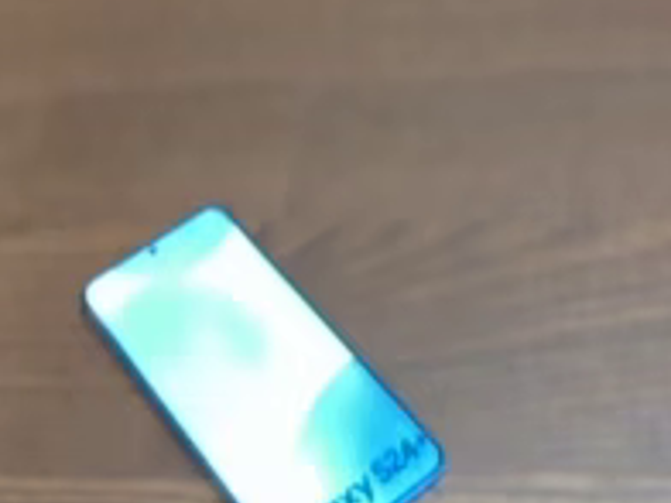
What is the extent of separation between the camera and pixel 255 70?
0.56 m

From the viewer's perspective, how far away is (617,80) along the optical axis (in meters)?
0.55

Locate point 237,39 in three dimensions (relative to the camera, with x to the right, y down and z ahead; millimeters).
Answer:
(-51, -110, 569)

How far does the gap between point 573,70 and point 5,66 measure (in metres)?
0.29

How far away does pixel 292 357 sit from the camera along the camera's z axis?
456 millimetres

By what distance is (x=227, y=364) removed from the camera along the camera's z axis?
0.46 m

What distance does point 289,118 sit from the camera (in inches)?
21.17

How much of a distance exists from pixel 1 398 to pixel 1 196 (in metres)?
0.10

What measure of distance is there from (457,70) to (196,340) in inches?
7.68

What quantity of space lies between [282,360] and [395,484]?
0.07 metres

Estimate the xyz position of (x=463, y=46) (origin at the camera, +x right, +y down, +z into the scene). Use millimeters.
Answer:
(65, -105, 561)

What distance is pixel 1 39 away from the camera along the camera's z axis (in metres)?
0.57

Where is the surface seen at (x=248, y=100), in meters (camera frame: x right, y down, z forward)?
(-0.043, -0.075, 0.544)

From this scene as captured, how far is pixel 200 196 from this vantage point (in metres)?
0.51

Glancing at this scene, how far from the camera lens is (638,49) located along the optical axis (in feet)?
1.82

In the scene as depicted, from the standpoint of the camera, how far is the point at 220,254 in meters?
0.48
